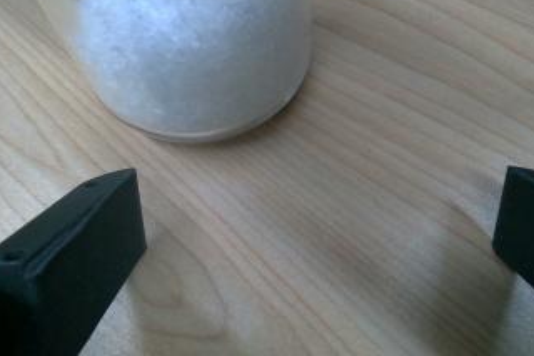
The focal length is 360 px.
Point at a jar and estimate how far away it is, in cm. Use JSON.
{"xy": [197, 47], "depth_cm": 8.0}
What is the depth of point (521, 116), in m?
0.116
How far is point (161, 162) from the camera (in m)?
0.107
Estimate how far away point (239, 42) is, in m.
0.083
